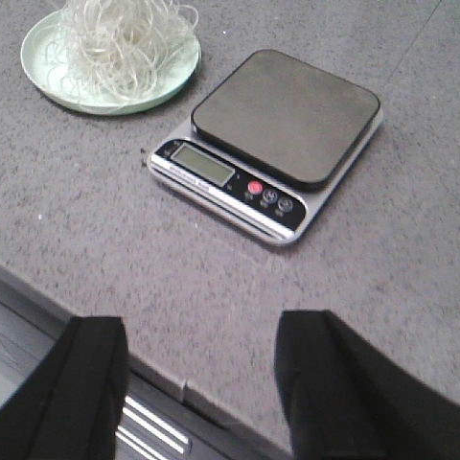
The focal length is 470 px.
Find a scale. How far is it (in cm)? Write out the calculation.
Pixel: (264, 149)
Edge pixels: (208, 95), (336, 186)
Apparent size = √((336 − 208)² + (186 − 95)²) = 157 px
Actual size ≈ 14.2 cm
Distance from the camera = focal length × actual size ÷ apparent size = 470 × 14.2 ÷ 157 = 42.5 cm
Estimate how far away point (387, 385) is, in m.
0.086
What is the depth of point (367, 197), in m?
0.423
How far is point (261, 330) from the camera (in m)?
0.344
